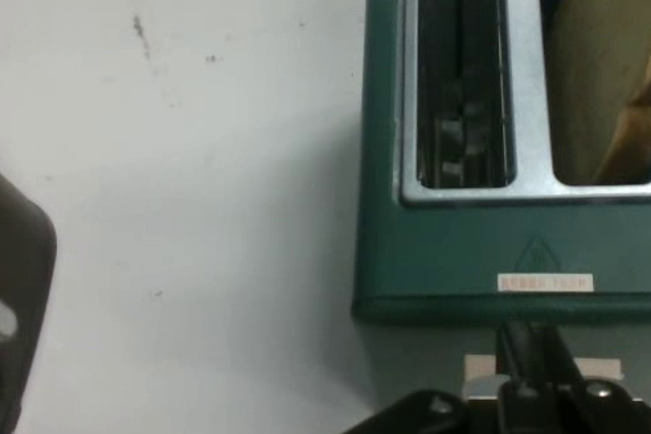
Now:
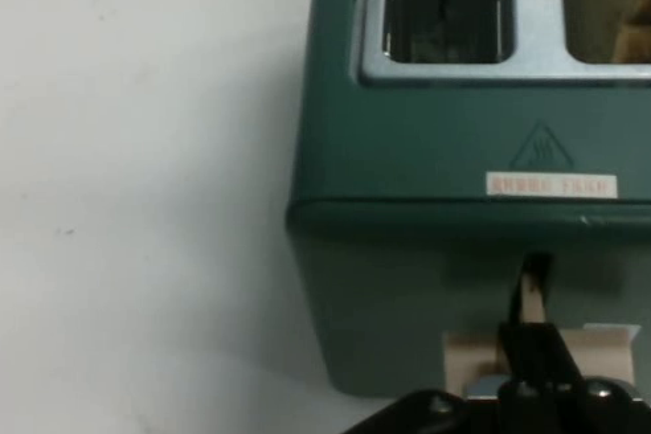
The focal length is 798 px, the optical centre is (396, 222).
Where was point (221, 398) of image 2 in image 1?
[291, 431]
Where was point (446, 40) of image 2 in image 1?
[464, 130]
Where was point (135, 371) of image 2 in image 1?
[219, 410]
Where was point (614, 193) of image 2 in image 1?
[591, 288]
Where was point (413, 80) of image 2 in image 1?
[441, 202]
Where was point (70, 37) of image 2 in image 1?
[146, 124]
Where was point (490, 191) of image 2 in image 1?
[500, 288]
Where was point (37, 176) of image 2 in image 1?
[127, 247]
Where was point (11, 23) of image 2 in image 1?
[95, 113]
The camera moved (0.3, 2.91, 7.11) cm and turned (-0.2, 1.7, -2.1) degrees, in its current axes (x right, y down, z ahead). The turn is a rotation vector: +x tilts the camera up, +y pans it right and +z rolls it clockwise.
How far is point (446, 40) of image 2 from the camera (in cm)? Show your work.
Same point in image 1: (464, 130)
Lens distortion: small
Without the rotation = (464, 130) rotated by (0.2, -1.7, 2.1) degrees = (444, 129)
Shift in y = 129 - 40 = 89 px
Pixels from centre = 129 - 222 = -93 px
Depth = (focal length * move down - pixels from centre * move ahead) / shift = (798 * 2.91 - (-93) * 7.11) / 89 = (2322.18 - (-661.23)) / 89 = 2983.41 / 89 = 33.5 cm
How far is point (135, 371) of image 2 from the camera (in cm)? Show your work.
Same point in image 1: (219, 410)
Lens distortion: small
Without the rotation = (219, 410) rotated by (0.2, -1.7, 2.1) degrees = (187, 401)
Shift in x = 187 - 135 = 52 px
Pixels from centre = 187 - 396 = -209 px
Depth = (focal length * move right - pixels from centre * move ahead) / shift = (798 * 0.3 - (-209) * 7.11) / 52 = (239.4 - (-1485.99)) / 52 = 1725.39 / 52 = 33.2 cm
